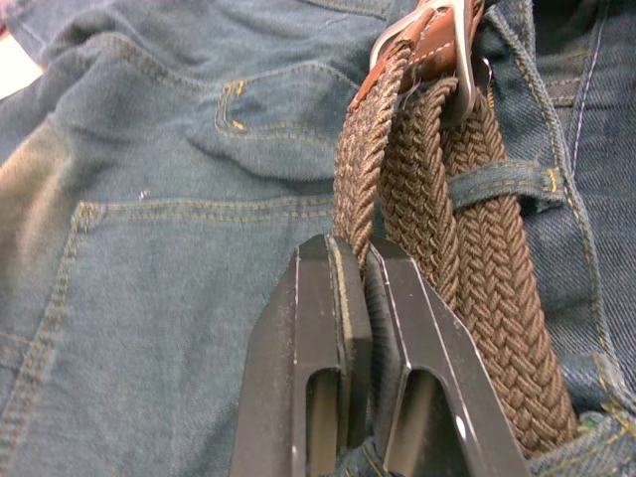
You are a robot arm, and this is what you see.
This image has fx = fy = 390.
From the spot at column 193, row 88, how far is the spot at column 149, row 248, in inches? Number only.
4.4
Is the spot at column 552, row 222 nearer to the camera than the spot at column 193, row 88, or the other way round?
spot at column 552, row 222
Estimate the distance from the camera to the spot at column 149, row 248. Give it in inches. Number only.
8.2
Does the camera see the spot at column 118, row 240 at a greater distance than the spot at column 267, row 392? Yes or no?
Yes.
